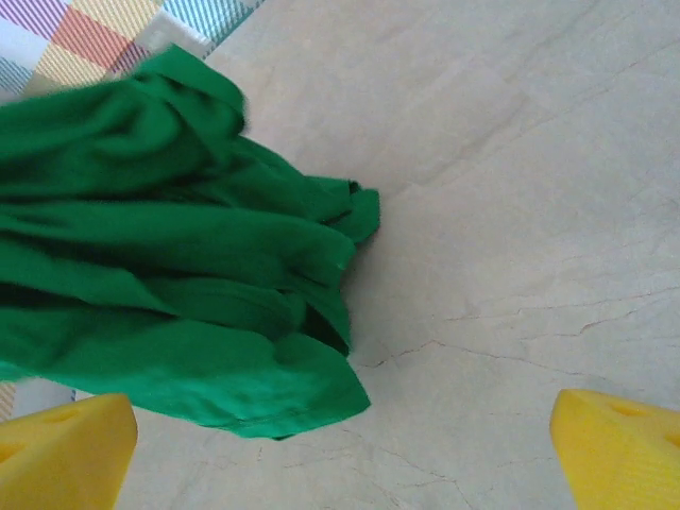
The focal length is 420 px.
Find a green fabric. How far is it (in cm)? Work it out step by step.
Location: (175, 260)
Endpoints: (189, 56), (189, 419)
Size in pixels = 419 - 56 = 363 px
True size ≈ 19.0 cm
Depth = focal length · true size / size in pixels = 420 · 19.0 / 363 = 22.0 cm
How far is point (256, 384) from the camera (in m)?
0.201
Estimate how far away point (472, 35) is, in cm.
30.8
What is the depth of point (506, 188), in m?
0.268
